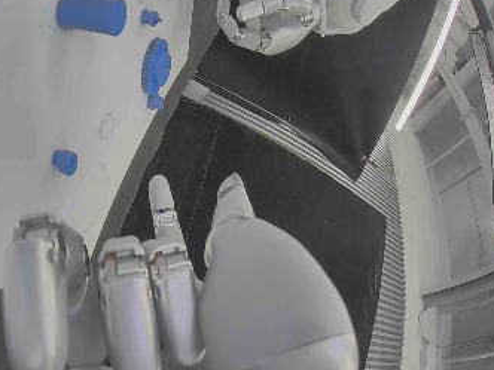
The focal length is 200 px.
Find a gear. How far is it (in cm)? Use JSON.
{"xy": [155, 67], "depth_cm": 21.1}
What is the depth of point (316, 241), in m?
0.907
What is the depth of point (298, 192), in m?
0.954
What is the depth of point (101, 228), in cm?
24.0
